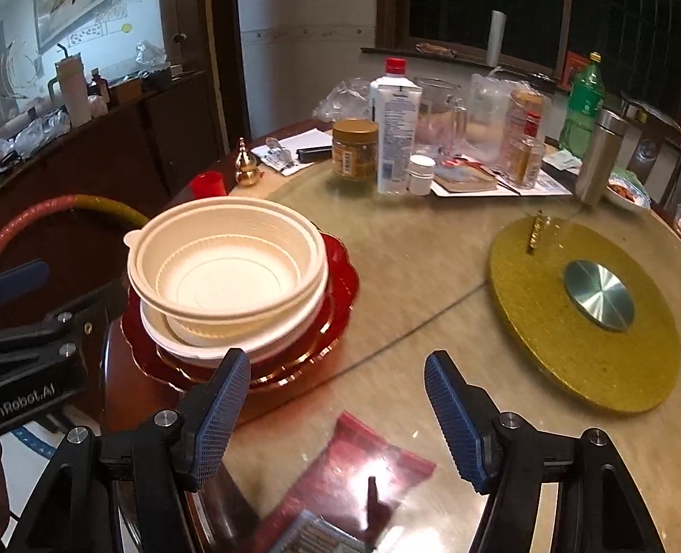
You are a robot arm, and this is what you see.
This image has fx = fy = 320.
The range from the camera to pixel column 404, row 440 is 23.5 centimetres.
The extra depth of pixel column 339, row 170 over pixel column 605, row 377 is 21.7 centimetres.
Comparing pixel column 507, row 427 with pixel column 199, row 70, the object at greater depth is pixel column 199, row 70.
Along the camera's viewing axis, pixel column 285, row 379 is 19.6 centimetres out.
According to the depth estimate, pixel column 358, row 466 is 20.7 centimetres from the camera.
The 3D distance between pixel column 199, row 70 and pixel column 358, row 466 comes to 158.0 centimetres.
